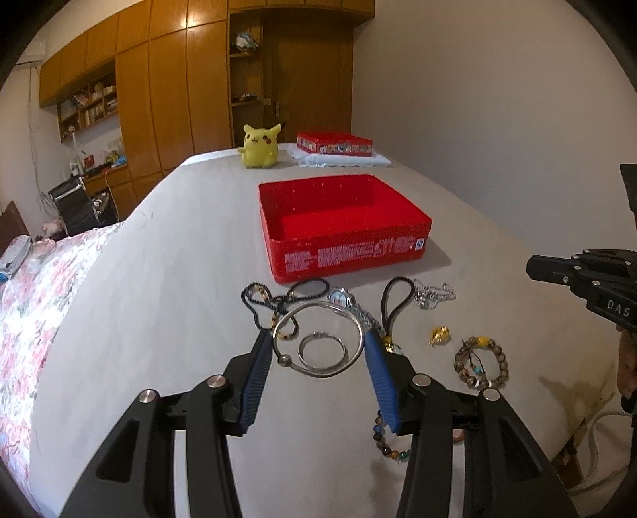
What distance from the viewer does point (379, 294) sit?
316mm

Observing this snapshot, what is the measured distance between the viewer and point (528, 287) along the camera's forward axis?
0.322 meters

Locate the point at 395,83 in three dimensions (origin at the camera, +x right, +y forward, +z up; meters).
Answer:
(0.615, 1.454, 1.505)

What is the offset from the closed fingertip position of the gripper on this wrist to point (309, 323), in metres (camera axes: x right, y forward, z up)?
(-0.010, 0.147, -0.026)

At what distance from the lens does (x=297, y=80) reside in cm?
209.7

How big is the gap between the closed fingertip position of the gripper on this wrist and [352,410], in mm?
118

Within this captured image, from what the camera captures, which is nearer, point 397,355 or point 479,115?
point 397,355

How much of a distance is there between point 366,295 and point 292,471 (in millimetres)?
227

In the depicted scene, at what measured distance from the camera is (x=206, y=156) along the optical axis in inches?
40.28

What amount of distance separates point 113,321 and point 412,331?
409 mm

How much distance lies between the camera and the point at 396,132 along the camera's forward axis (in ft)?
5.502

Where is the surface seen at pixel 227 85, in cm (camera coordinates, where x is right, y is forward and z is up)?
(-78.8, 154.0, 160.2)

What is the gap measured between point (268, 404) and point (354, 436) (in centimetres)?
8.4

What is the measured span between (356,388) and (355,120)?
9.478 ft

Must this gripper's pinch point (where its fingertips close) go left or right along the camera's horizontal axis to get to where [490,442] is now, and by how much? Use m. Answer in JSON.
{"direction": "right", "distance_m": 0.048}

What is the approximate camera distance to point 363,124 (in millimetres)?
2248

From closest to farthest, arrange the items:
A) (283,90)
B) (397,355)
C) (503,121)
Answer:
(397,355)
(503,121)
(283,90)

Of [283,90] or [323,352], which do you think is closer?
[323,352]

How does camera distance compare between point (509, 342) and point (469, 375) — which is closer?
point (469, 375)

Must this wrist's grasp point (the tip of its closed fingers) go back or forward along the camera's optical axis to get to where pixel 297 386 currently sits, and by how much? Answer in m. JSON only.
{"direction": "forward", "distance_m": 0.086}

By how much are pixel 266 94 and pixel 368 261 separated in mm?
2622

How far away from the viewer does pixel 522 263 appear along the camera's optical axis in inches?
14.94

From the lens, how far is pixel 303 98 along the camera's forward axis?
2256mm

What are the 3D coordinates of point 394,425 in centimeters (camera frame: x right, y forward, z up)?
(2.4, 6.2, -4.8)

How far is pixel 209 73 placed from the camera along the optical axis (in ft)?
4.665

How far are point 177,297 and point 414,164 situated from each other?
1756mm

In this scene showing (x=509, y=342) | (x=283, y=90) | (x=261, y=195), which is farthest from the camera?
(x=283, y=90)
